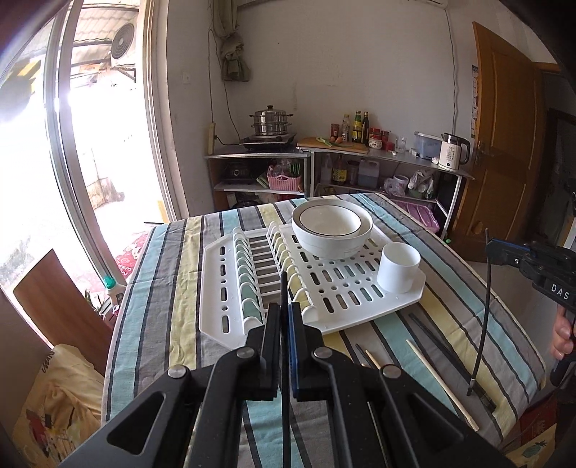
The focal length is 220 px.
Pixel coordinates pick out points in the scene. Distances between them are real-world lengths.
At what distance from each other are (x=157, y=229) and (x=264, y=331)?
23.31 inches

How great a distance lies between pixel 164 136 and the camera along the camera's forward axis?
106.1 centimetres

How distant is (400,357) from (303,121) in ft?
5.711

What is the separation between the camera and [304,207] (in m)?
0.448

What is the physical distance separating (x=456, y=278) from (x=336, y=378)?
464 millimetres

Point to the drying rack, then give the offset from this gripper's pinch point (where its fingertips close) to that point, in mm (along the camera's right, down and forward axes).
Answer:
(223, 288), offset (-107, 28, 239)

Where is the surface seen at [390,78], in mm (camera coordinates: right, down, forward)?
(785, -1302, 1135)

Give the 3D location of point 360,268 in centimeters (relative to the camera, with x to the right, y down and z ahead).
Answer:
(14.4, 3.1, 40.4)

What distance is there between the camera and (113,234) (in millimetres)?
1918

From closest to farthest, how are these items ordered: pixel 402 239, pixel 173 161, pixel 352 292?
pixel 352 292
pixel 402 239
pixel 173 161

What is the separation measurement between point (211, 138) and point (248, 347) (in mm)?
1586

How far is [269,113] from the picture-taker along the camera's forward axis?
128.2 centimetres

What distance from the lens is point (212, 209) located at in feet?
5.415

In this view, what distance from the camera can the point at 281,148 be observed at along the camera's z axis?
1.336 meters

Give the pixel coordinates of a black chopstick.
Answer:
(284,288)

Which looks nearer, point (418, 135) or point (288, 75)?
point (418, 135)

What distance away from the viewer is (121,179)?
194.5cm

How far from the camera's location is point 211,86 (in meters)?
1.183

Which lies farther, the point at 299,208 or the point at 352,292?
the point at 299,208
